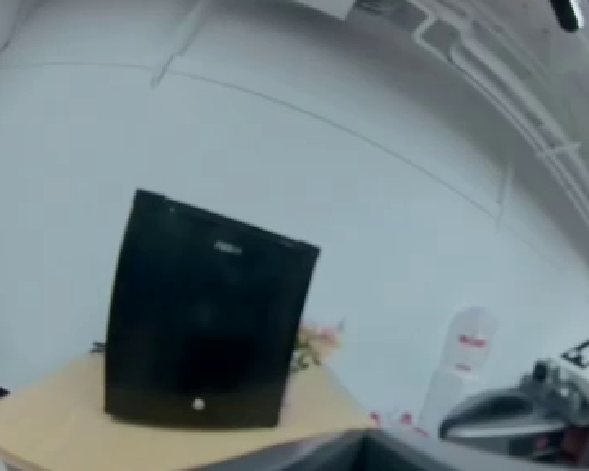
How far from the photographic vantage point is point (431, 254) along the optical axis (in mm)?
1488

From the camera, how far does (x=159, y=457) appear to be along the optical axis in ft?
1.121

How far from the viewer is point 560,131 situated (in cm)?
116.0

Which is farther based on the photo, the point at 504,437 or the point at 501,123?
the point at 501,123

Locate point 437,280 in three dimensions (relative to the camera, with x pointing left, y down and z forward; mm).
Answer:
(-961, 270, 1467)

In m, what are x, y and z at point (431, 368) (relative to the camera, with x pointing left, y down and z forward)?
(-0.931, 0.903, 1.352)

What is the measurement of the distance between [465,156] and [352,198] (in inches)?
42.70

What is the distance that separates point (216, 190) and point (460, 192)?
1.633 metres

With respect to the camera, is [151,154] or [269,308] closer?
[269,308]

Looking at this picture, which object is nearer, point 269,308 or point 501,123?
point 269,308

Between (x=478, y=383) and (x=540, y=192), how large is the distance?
2.140m

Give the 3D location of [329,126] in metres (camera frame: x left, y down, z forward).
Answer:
(-0.190, -0.670, 1.525)

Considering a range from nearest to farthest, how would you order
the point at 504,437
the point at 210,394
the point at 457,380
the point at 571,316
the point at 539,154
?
the point at 504,437 → the point at 210,394 → the point at 457,380 → the point at 539,154 → the point at 571,316

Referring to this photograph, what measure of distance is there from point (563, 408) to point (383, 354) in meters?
1.412

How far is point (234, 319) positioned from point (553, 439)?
0.540 m

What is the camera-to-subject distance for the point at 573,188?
1.450 metres

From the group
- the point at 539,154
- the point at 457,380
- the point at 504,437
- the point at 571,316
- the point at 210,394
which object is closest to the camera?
the point at 504,437

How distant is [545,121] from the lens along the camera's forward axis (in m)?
1.187

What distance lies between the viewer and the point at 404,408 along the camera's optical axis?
1275mm

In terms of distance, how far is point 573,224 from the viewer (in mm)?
1910

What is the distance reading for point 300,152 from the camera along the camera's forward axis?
1470 millimetres

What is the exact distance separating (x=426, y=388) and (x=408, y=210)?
4.162ft

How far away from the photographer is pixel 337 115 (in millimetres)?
1549
